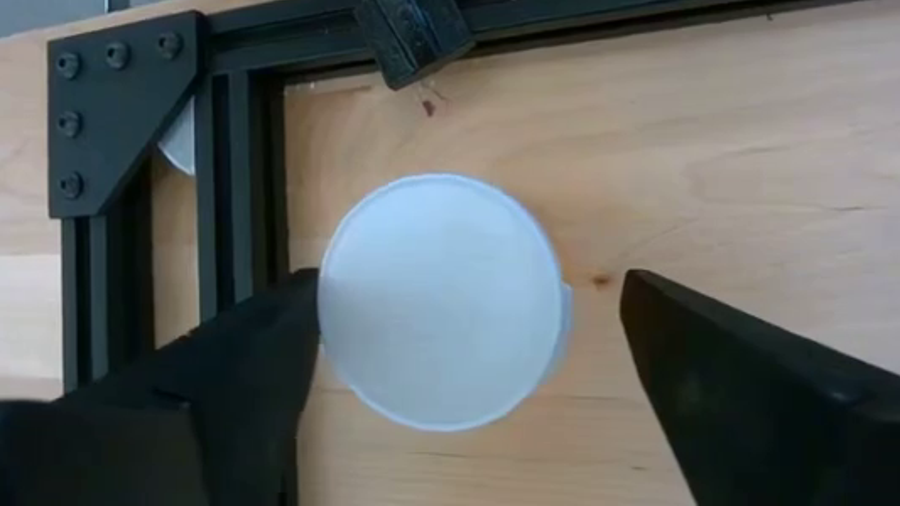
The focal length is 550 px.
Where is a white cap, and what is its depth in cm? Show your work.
Pixel: (443, 294)
Edge pixels: (358, 206), (522, 397)
Apparent size = sqrt((522 - 358)^2 + (397 - 206)^2) = 252 px
Actual size ≈ 4.3 cm
Distance from the camera = focal length * actual size / apparent size = 550 * 4.3 / 252 = 9.4 cm
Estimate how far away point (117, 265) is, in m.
0.180
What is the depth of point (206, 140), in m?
0.166
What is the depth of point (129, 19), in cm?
20.1
